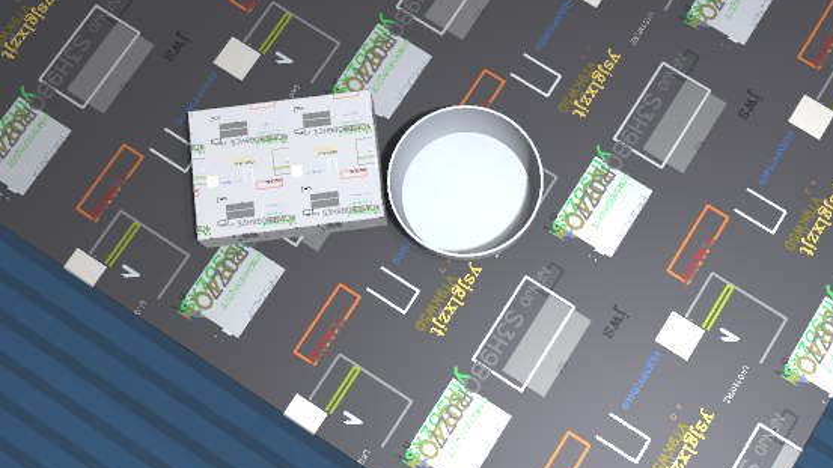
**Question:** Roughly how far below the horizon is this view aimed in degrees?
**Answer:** 78

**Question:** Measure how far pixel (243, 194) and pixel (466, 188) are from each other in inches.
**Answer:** 9.1

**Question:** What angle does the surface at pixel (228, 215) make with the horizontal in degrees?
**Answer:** 0

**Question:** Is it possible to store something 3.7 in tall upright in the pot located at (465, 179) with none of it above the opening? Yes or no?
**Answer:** no

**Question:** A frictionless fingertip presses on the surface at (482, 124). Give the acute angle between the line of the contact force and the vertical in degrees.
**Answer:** 81

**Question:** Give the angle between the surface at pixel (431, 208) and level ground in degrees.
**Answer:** 0

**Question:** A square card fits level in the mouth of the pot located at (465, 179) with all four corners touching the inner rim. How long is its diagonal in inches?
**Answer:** 6.0

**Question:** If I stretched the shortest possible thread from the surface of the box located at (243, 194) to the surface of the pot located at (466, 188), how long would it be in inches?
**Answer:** 0.3

